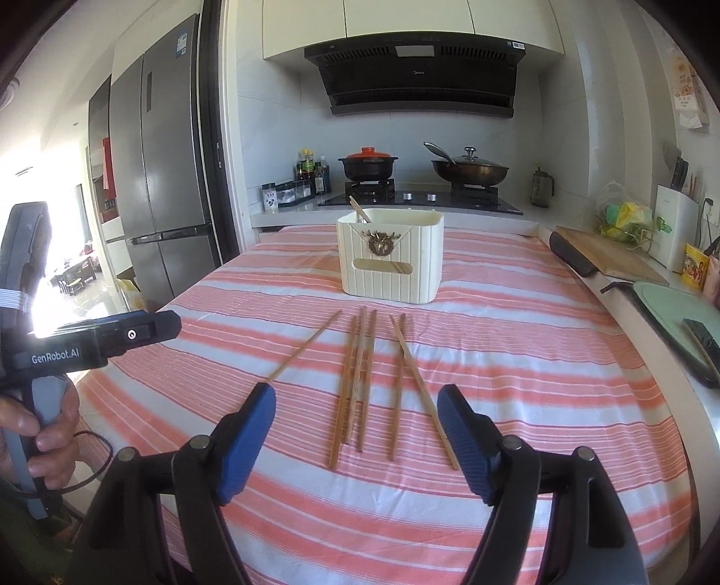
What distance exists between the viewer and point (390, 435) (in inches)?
9.04

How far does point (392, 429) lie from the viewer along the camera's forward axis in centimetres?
23.6

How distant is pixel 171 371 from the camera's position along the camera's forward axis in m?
0.310

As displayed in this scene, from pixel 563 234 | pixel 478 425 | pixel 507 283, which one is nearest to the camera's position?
pixel 478 425

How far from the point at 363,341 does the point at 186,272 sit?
116.7 cm

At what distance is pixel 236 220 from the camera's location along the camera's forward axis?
92.3 cm

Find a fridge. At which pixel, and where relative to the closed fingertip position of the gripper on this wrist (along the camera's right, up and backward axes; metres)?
[167,190], offset (-0.847, 0.581, -0.815)

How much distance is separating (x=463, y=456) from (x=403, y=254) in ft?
1.122

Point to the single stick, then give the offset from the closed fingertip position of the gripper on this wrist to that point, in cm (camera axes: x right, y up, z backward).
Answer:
[303, 346], offset (-6.8, -0.8, -22.0)

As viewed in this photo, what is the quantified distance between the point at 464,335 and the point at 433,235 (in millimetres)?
147

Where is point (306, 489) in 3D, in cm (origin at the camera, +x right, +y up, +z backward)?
(-3.9, -14.1, -18.4)

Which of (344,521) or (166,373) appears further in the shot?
(166,373)

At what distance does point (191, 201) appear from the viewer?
940 mm

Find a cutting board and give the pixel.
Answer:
[602,254]

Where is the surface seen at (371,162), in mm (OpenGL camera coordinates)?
(66, 588, -982)

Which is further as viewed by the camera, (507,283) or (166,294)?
(166,294)

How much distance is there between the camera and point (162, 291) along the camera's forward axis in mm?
1294

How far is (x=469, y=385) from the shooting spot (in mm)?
274

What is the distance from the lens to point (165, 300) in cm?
132.9

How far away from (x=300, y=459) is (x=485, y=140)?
1455mm
